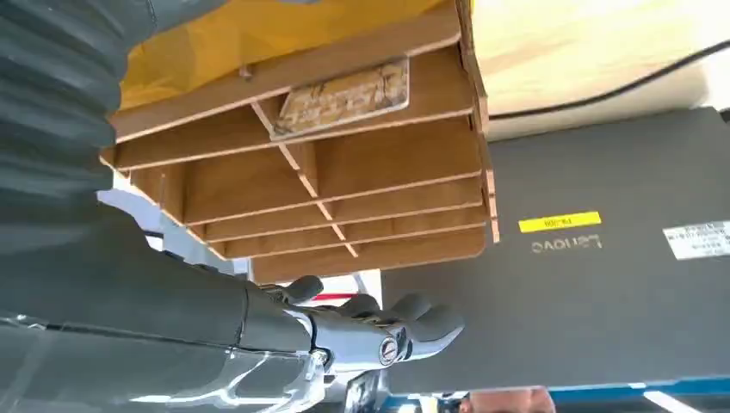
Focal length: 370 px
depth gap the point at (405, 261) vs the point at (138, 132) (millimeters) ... 87
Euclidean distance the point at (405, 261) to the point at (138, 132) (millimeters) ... 187
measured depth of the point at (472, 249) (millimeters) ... 261
